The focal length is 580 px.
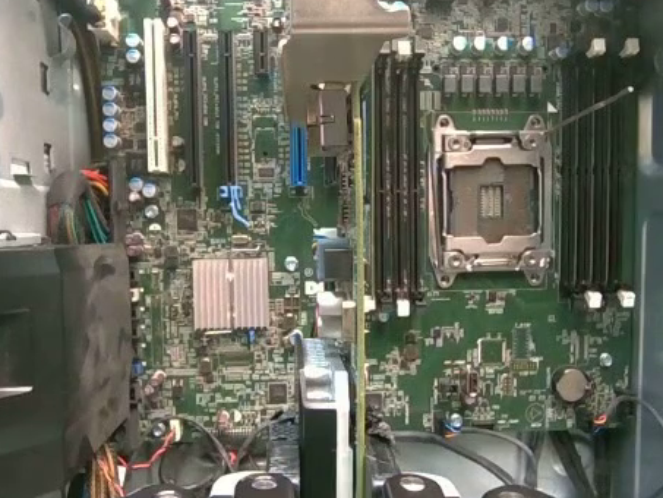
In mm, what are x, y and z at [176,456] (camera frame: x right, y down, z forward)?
(-95, 127, 344)

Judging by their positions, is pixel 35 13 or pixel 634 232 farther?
pixel 634 232

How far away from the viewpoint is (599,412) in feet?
1.201

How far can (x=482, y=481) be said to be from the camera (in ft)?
1.209

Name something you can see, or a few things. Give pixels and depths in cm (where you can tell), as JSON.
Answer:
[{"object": "silver end bracket", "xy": [338, 37]}, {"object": "memory sockets", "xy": [397, 169], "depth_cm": 34.6}, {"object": "gpu", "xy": [330, 434], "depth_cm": 12.0}]

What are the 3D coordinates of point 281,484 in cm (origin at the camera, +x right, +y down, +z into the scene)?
(-0.9, 4.4, 10.7)

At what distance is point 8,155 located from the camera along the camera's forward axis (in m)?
0.234

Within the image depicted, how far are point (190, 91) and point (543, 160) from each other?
8.40 inches

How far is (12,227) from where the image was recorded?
0.768ft

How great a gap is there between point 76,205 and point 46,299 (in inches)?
2.71

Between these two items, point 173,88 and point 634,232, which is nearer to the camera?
point 173,88

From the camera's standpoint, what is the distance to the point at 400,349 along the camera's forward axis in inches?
13.94

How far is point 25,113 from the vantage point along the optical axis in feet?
0.822

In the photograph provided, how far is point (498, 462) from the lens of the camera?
14.60 inches

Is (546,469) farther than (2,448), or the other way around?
(546,469)

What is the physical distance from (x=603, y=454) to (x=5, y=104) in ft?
1.306

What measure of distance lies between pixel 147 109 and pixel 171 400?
0.173 meters

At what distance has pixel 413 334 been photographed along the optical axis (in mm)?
353
